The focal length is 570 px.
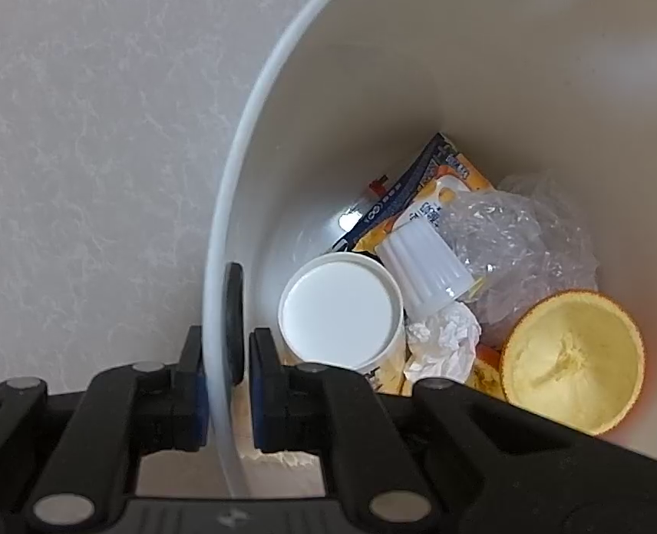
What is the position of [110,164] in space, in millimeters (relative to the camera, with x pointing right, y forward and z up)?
(-152, 379, 71)

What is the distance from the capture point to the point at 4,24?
0.367 m

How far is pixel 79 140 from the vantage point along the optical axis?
0.376m

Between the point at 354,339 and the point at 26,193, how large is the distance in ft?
0.850

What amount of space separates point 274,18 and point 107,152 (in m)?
0.160

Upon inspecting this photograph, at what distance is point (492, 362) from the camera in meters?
0.311

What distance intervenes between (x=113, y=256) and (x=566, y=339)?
0.967 ft

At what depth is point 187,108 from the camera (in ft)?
1.277

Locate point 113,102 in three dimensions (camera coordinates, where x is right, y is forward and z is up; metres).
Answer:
(-0.153, 0.381, 0.117)

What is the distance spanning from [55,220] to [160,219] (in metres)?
0.076

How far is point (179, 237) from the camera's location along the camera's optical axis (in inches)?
15.16

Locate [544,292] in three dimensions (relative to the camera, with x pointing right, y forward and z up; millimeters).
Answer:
(120, 304, -16)

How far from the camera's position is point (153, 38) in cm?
38.7

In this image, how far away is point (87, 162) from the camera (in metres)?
0.376

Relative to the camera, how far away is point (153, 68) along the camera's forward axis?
386 mm

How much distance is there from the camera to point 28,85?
0.370 meters
